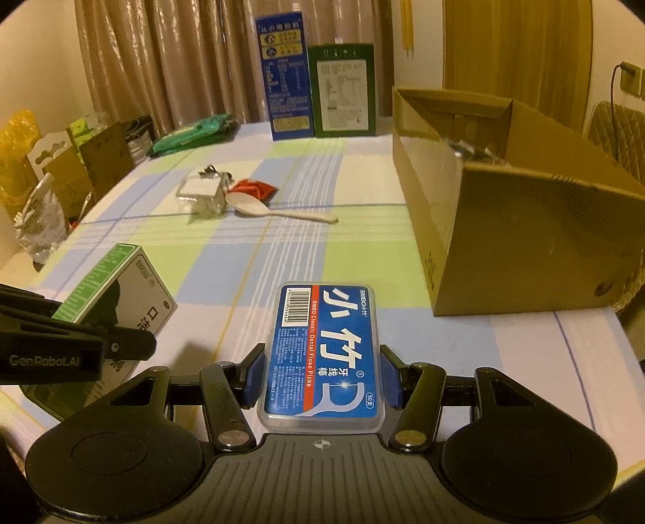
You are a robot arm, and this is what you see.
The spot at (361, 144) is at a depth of 54.1 centimeters.
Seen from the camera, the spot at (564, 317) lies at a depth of 21.4 centimeters.
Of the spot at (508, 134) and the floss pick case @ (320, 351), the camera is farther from the spot at (508, 134).
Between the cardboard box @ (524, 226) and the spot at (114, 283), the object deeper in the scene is the cardboard box @ (524, 226).
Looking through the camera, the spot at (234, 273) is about 30.1 centimeters away.
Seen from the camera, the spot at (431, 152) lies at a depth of 20.9 centimeters.
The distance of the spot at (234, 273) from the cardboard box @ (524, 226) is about 26.4 centimeters.
